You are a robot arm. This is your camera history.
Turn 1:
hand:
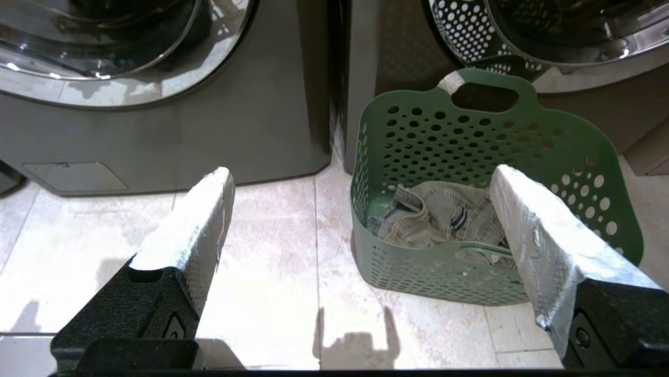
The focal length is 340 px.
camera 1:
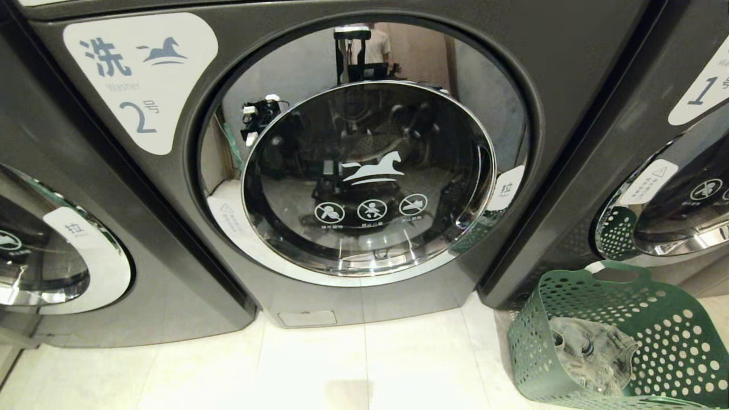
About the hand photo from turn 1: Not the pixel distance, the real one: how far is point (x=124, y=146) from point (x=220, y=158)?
6.9 inches
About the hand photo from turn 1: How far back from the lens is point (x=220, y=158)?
27.8 inches
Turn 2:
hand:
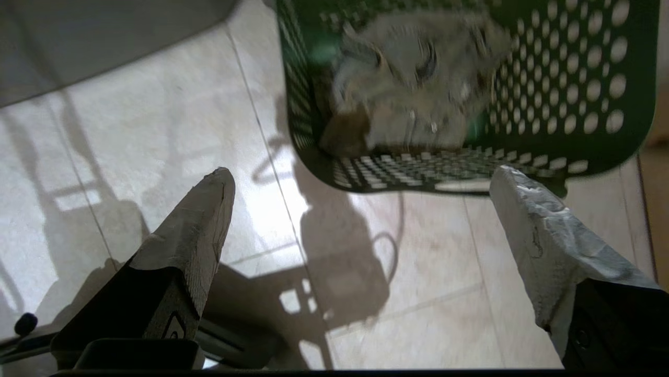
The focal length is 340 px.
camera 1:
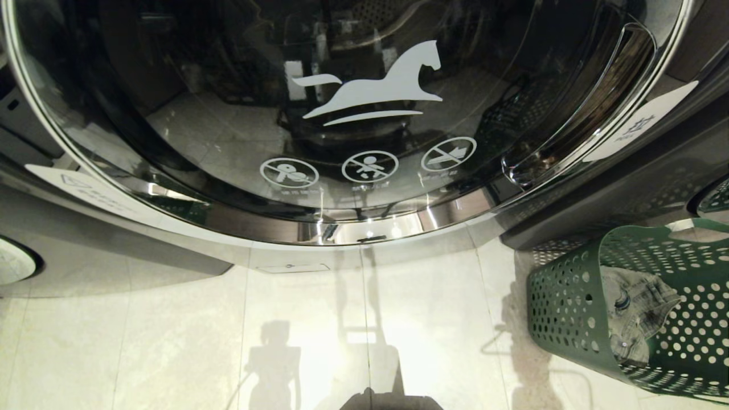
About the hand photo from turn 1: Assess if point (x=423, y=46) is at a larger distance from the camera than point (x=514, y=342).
no
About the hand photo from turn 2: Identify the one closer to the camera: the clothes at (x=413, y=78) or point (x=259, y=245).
the clothes at (x=413, y=78)
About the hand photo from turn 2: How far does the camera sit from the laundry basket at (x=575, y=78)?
16.9 inches
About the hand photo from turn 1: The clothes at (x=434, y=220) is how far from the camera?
26.4 inches
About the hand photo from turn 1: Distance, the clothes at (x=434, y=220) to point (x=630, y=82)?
15.4 inches
